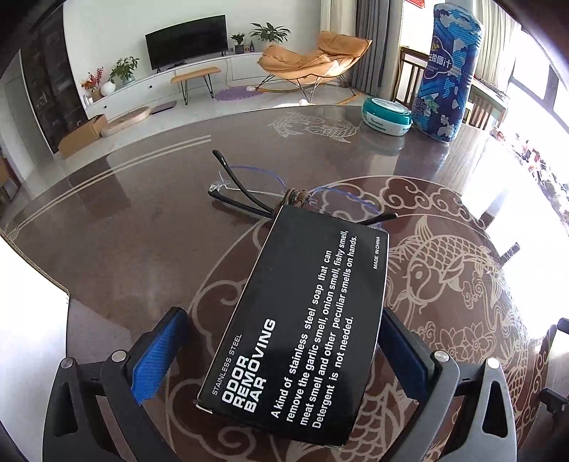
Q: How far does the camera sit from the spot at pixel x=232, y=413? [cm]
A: about 5.9 cm
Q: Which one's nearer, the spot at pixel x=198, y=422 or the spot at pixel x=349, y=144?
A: the spot at pixel x=198, y=422
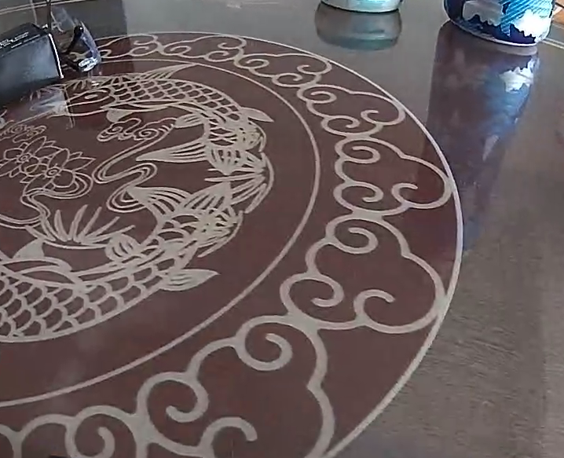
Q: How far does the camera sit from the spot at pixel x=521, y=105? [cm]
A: about 24.9 cm
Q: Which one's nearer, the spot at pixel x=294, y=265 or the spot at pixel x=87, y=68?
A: the spot at pixel x=294, y=265
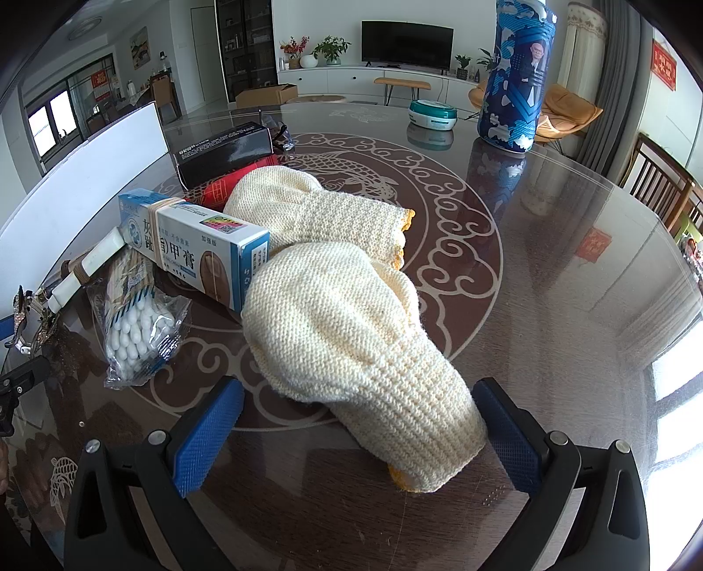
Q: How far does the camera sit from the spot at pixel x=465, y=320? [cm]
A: about 13.4 cm
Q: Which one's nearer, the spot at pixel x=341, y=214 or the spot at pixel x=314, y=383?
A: the spot at pixel x=314, y=383
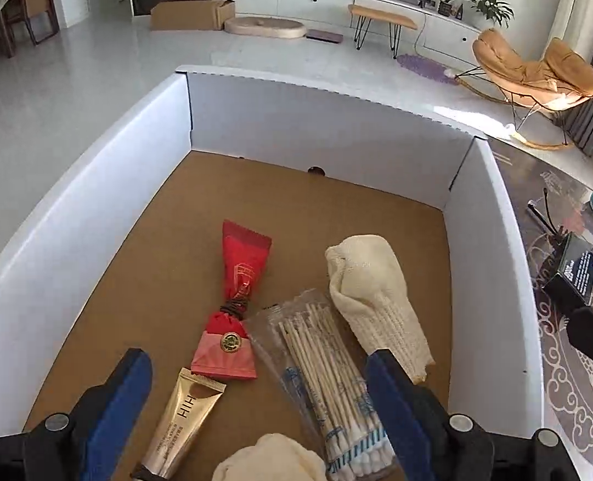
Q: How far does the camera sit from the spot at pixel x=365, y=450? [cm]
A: about 17.3 cm
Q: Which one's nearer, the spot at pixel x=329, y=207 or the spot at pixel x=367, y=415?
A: the spot at pixel x=367, y=415
